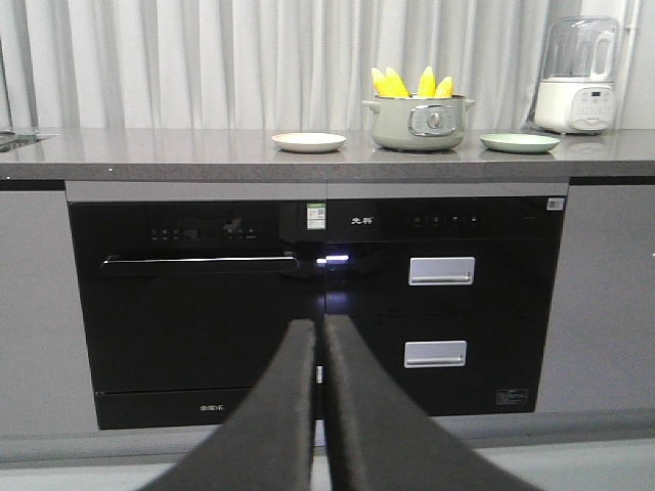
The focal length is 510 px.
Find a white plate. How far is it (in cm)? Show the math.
Position in the image: (305, 145)
Opposite edges: (275, 143), (343, 143)
Size in the image = 343 - 275 = 68 px
True size ~ 17.2 cm
Depth = focal length * true size / size in the image = 510 * 17.2 / 68 = 129.0 cm
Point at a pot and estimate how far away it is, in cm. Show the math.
Position in the image: (410, 123)
Opposite edges: (374, 124), (464, 122)
Size in the image = sqrt((464 - 374)**2 + (124 - 122)**2) = 90 px
True size ~ 22.6 cm
Depth = focal length * true size / size in the image = 510 * 22.6 / 90 = 128.1 cm
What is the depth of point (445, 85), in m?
1.383
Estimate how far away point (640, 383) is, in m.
1.453
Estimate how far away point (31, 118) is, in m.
1.711
